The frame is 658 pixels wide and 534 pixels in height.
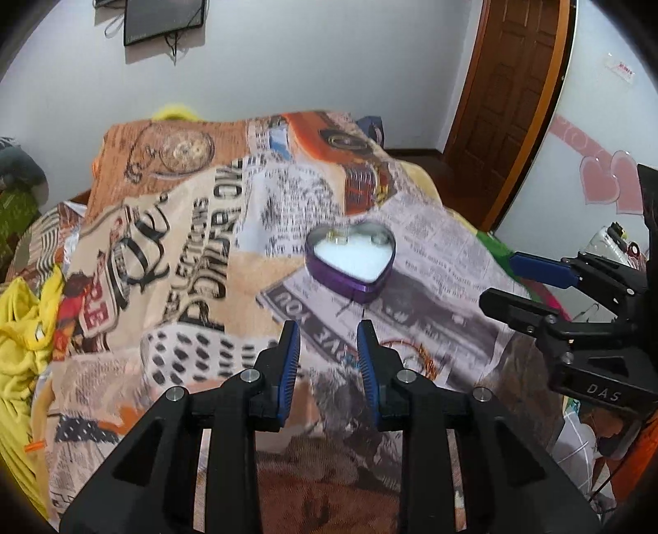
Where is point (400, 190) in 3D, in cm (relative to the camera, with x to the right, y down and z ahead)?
(12.2, -12.8, 41.0)

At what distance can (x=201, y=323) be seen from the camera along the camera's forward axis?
0.592 feet

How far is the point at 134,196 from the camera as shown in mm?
356

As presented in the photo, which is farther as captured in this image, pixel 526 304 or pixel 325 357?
pixel 325 357

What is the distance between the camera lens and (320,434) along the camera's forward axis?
13.5cm

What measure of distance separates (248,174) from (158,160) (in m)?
0.261

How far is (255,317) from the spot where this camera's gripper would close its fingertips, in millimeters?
114

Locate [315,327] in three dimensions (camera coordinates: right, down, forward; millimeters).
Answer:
(-13, 58, 227)

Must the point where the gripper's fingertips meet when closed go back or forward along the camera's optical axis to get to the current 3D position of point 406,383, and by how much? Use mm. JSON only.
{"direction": "back", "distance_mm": 59}

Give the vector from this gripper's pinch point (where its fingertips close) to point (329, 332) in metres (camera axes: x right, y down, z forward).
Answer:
(0.000, 0.027, 0.094)

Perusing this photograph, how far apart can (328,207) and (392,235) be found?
0.354 ft

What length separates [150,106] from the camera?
0.838 metres

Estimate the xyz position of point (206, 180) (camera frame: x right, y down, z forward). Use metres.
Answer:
(-0.177, -0.121, 0.319)

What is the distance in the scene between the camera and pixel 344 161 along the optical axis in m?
0.582

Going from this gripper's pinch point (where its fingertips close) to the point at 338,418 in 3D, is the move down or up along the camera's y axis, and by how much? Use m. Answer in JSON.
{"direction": "down", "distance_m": 0.069}

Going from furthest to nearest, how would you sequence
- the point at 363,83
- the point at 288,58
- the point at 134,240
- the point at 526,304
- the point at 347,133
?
the point at 363,83 → the point at 288,58 → the point at 347,133 → the point at 134,240 → the point at 526,304

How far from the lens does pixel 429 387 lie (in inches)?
2.69

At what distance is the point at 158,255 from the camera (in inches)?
9.89

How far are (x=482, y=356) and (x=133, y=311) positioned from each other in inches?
13.91

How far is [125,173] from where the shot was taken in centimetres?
37.9

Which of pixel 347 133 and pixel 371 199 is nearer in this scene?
pixel 371 199

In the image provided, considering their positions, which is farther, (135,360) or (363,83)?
(363,83)

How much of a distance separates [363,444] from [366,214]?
11.50 inches

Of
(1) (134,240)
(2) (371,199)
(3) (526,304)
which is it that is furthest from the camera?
(2) (371,199)

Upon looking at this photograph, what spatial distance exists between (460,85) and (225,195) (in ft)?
7.009

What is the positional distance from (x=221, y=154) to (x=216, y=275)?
0.373m

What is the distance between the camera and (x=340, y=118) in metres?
0.701
